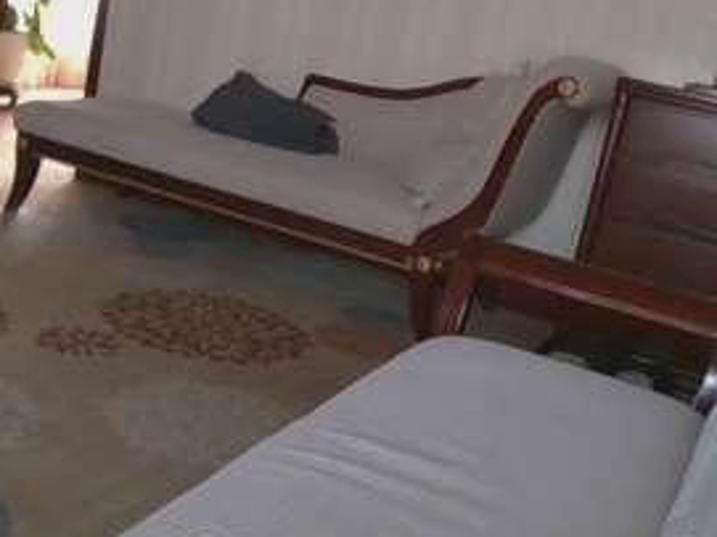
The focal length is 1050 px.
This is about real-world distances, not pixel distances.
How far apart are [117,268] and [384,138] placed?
3.325 feet

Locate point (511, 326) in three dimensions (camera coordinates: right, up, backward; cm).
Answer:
(48.0, -18.3, -328.6)

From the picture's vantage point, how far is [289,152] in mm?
3446

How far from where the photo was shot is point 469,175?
2895mm

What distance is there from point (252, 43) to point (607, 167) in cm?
144.4

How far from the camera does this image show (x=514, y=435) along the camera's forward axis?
4.049 ft

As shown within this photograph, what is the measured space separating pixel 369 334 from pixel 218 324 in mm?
431

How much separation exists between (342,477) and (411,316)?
2.007m

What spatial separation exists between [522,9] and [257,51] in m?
0.959

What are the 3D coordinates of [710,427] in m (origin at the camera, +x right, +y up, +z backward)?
(0.400, -0.181, -1.174)

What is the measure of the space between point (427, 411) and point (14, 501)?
2.622ft

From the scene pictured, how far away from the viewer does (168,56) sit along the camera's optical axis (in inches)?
153.42

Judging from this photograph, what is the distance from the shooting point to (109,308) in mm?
2700

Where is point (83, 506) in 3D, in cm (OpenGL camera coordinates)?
(-45.3, -39.1, -170.7)

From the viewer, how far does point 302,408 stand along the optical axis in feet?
7.588

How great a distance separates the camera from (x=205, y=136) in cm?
340.5

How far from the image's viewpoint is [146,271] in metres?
3.083

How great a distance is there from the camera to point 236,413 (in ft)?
7.284
